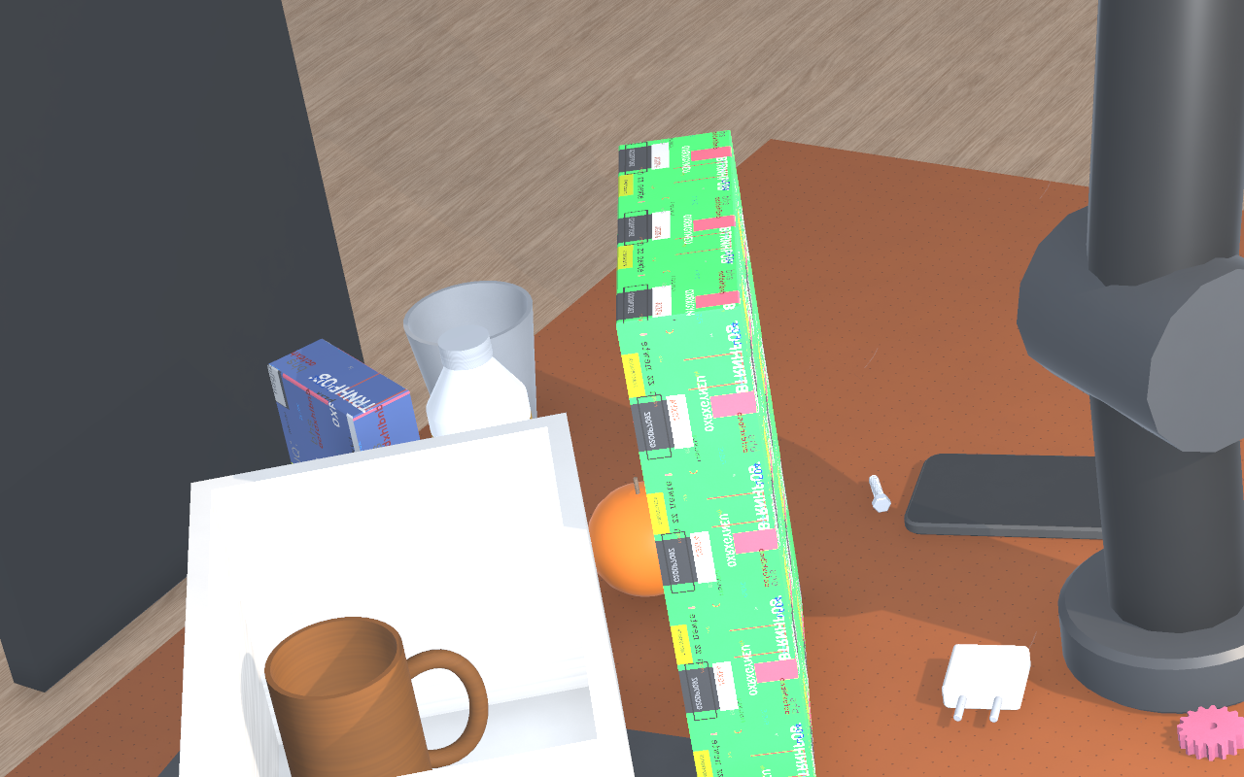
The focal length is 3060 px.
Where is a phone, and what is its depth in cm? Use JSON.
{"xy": [1006, 496], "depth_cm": 177.2}
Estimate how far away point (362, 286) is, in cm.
409.5
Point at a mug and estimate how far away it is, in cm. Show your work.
Pixel: (364, 714)
Edge pixels: (270, 696), (487, 696)
Size in the image = 487 - 270 = 217 px
Real size ≈ 11.6 cm
Distance from the camera = focal length * real size / size in the image = 3060 * 11.6 / 217 = 163.6 cm
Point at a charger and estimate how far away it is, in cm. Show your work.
Pixel: (985, 678)
Edge pixels: (944, 682), (1025, 684)
Size in the image = sqrt((1025 - 944)^2 + (684 - 682)^2) = 81 px
Real size ≈ 4.3 cm
Distance from the camera = focal length * real size / size in the image = 3060 * 4.3 / 81 = 162.4 cm
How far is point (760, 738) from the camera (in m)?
1.55
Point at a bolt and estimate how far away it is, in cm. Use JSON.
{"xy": [879, 495], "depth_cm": 179.2}
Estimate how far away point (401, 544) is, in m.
1.62
